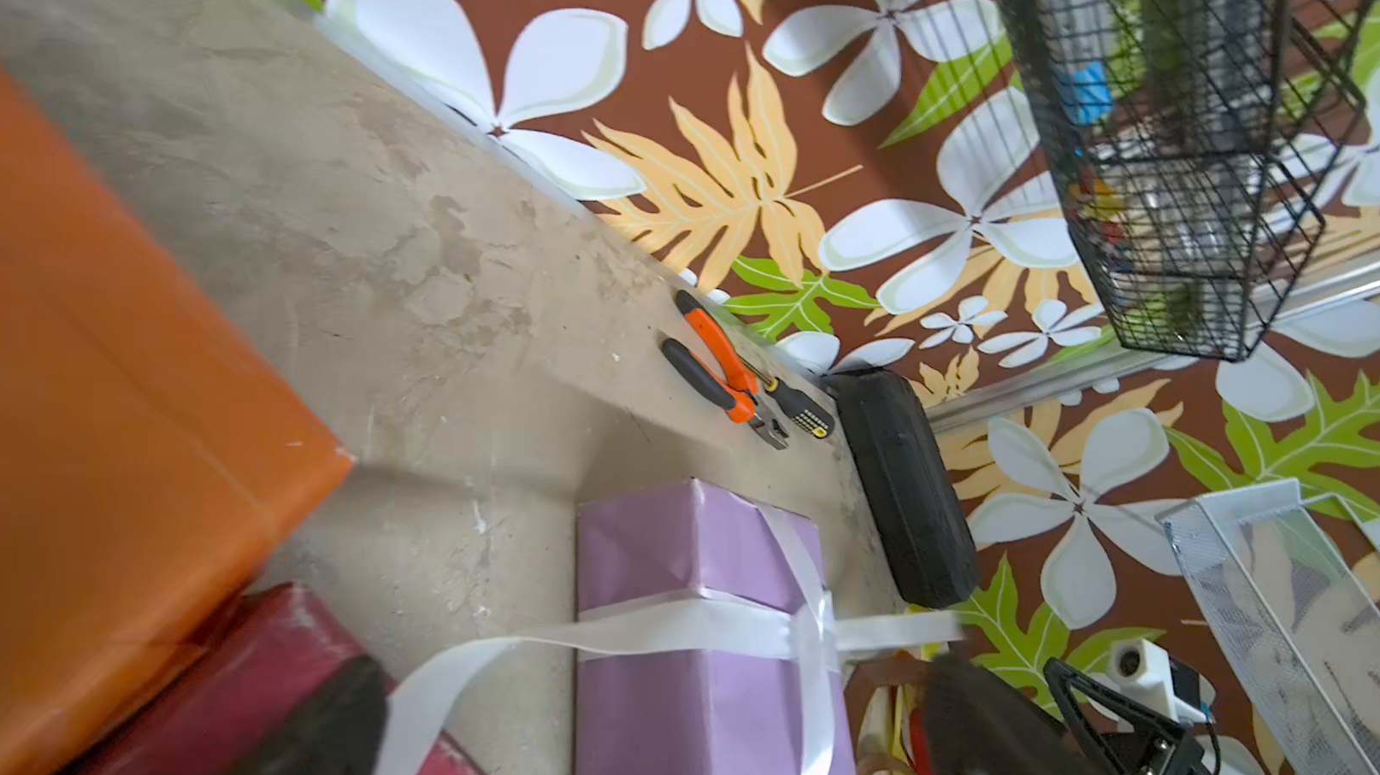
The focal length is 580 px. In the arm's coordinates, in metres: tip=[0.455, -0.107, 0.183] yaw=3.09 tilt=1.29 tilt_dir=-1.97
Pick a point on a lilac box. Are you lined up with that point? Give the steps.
Lilac box: pixel (687, 722)
Spot straight below the gripper: (266, 761)
Gap right in the picture: about 0.129 m
Gap up in the picture: about 0.017 m
Picture right, in the arm's axes = (cos(yaw), sin(yaw)) = (cos(3.09), sin(3.09)) = (-0.999, 0.052)
Picture up, in the arm's axes = (-sin(yaw), cos(yaw)) = (-0.052, -0.999)
Move = gap right * picture right + gap up * picture up = 0.129 * (-0.999, 0.052) + 0.017 * (-0.052, -0.999) = (-0.130, -0.010) m
Target = tip + move = (0.455, -0.107) + (-0.130, -0.010) = (0.325, -0.117) m
Length of the move = sqrt((-0.130)^2 + (-0.010)^2) = 0.130 m
Lined up (within 0.02 m)? 0.130 >= 0.02, so no
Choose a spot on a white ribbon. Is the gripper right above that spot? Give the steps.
White ribbon: pixel (722, 622)
Spot straight below the gripper: (266, 761)
Gap right in the picture: about 0.137 m
Gap up in the picture: about 0.052 m
Picture right, in the arm's axes = (cos(yaw), sin(yaw)) = (cos(3.09), sin(3.09)) = (-0.999, 0.052)
Picture up, in the arm's axes = (-sin(yaw), cos(yaw)) = (-0.052, -0.999)
Move = gap right * picture right + gap up * picture up = 0.137 * (-0.999, 0.052) + 0.052 * (-0.052, -0.999) = (-0.140, -0.045) m
Target = tip + move = (0.455, -0.107) + (-0.140, -0.045) = (0.315, -0.152) m
Length of the move = sqrt((-0.140)^2 + (-0.045)^2) = 0.147 m
Lined up (within 0.02 m)? 0.147 >= 0.02, so no
